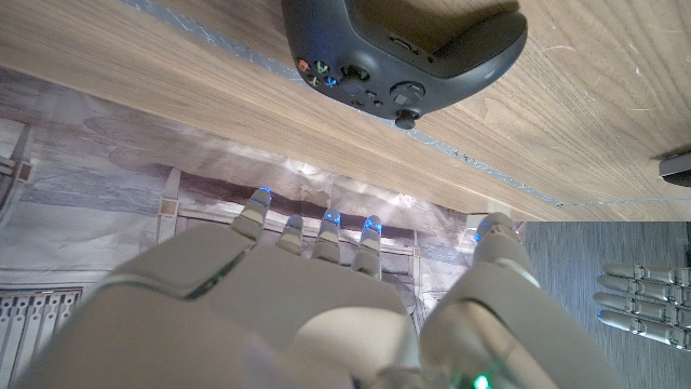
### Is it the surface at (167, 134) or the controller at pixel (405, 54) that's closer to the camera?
controller at pixel (405, 54)

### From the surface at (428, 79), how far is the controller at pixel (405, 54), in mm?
22

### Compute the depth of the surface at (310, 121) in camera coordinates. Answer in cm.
34

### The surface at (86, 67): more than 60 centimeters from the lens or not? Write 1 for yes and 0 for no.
0

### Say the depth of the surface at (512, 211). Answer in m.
0.68

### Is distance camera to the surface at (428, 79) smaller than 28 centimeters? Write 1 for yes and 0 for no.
1

